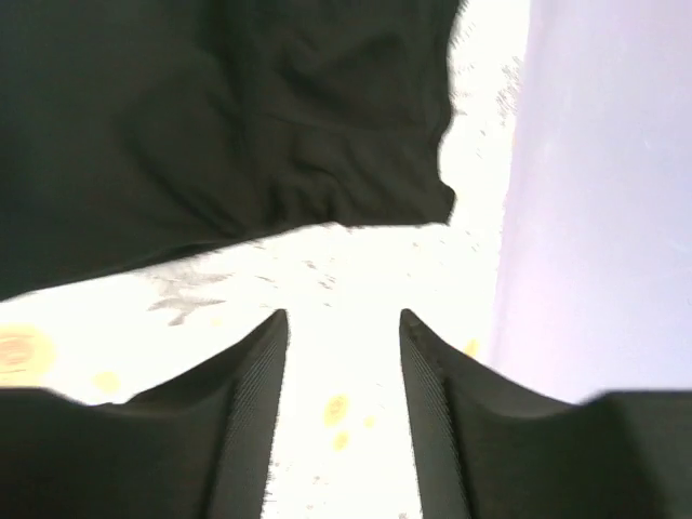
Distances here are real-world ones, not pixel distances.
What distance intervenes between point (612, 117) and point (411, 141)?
20.6cm

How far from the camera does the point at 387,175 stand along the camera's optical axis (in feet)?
1.219

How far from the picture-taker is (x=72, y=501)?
0.040 meters

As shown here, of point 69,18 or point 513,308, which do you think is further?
point 513,308

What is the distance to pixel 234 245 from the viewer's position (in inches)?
12.36

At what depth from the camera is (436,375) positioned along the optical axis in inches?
3.55

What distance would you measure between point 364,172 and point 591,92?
258 mm

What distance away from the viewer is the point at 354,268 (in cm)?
38.6

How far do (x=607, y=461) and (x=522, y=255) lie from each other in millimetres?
507

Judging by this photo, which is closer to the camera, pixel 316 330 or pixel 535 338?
pixel 316 330

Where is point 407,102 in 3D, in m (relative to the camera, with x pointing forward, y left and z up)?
(0.366, -0.052, 0.140)

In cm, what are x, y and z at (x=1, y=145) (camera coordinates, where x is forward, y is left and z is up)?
(21.0, 17.2, 5.9)

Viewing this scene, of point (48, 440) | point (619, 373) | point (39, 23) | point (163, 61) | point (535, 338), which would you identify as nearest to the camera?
point (48, 440)

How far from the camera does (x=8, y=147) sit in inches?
8.33

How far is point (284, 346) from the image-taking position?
14.8 centimetres

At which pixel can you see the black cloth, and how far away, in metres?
[217,118], 0.279 metres

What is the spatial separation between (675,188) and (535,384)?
0.263 metres

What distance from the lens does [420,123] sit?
1.251ft
